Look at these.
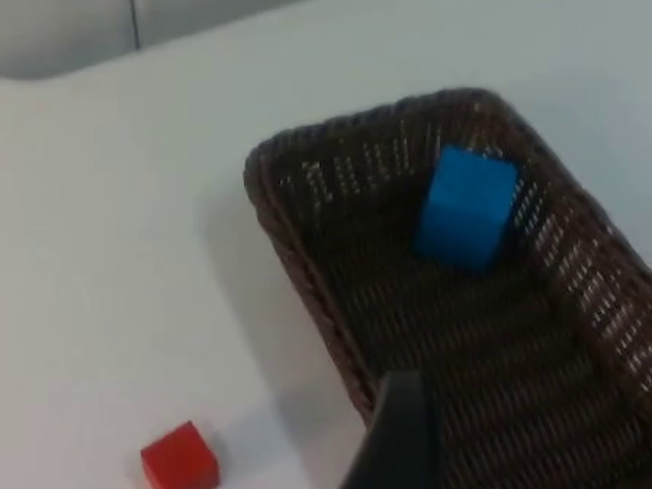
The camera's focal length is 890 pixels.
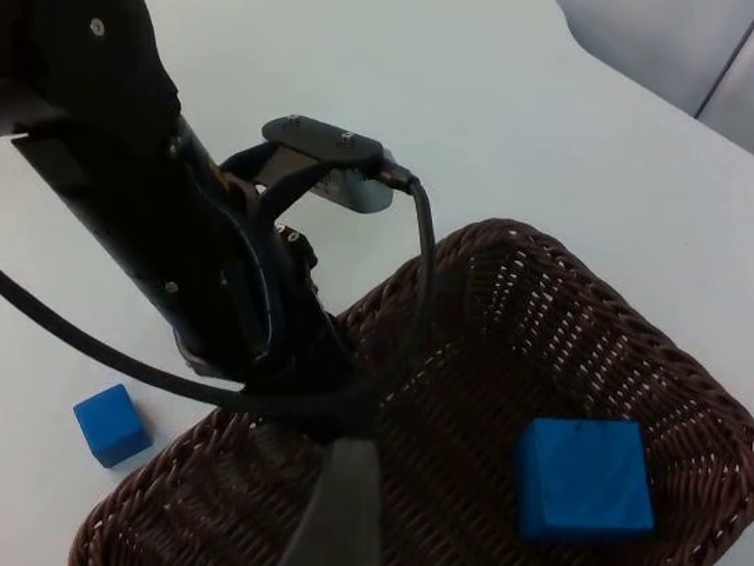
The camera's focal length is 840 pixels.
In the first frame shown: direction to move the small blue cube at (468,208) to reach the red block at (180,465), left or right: left
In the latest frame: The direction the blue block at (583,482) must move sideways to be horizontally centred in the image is left.
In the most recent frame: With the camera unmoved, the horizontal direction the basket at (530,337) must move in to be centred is left.
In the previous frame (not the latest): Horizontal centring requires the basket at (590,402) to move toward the left.
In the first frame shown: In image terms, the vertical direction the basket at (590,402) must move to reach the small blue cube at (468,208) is up.
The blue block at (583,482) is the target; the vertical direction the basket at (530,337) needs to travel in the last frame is down.
